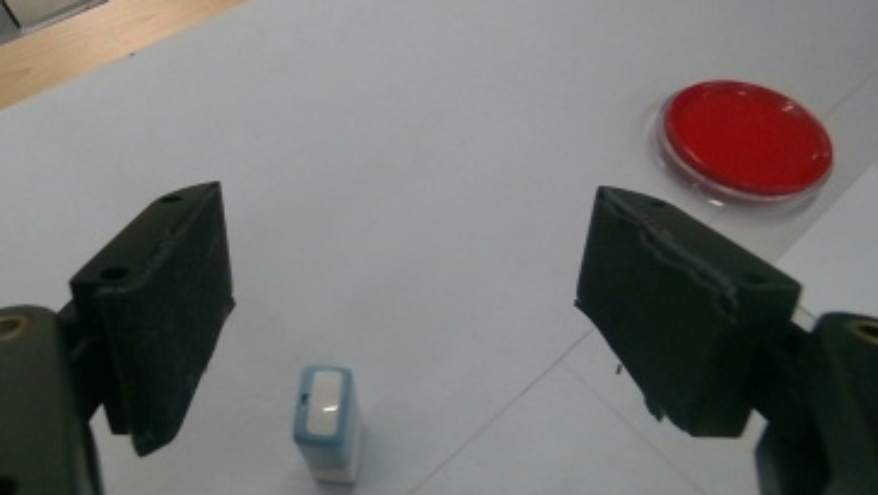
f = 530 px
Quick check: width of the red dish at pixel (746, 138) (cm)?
About 8 cm.
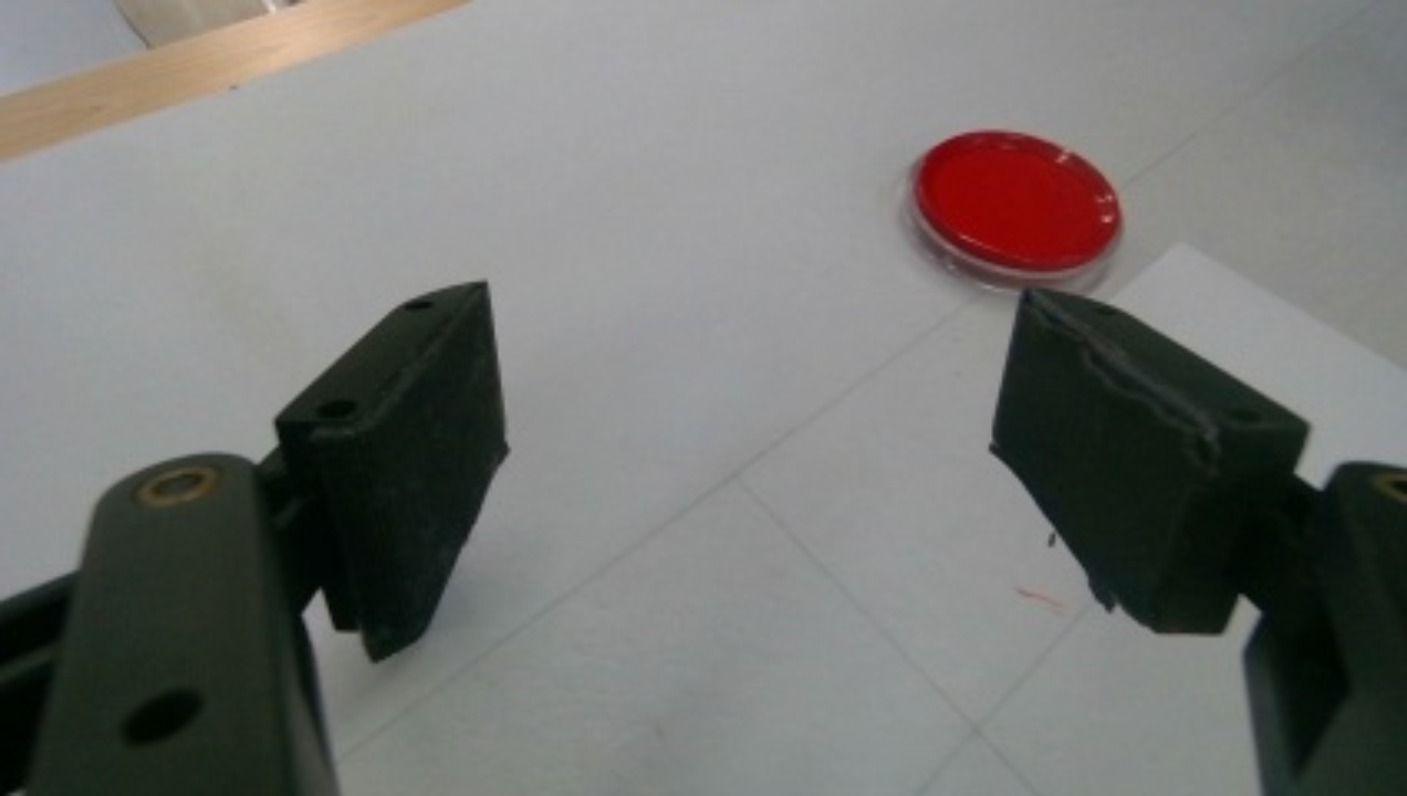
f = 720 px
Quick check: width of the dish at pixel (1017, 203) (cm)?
About 8 cm.
